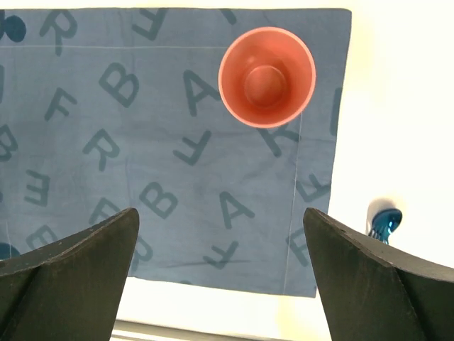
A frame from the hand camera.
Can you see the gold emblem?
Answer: no
